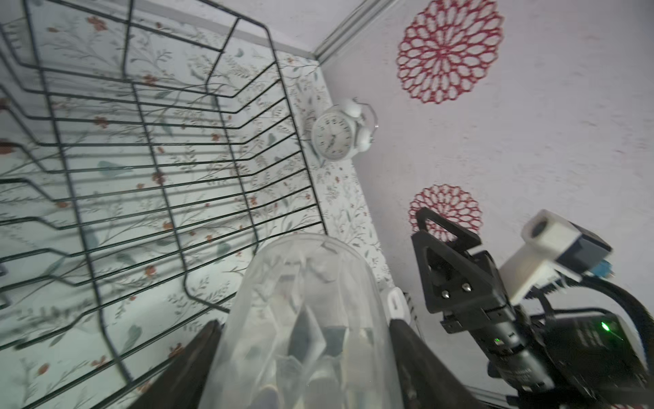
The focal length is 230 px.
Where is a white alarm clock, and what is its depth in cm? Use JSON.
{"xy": [341, 134], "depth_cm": 49.6}
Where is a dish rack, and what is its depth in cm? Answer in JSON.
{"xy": [155, 176], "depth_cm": 29.9}
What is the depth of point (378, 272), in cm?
62.5
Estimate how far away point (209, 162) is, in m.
0.345
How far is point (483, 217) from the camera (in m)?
0.555
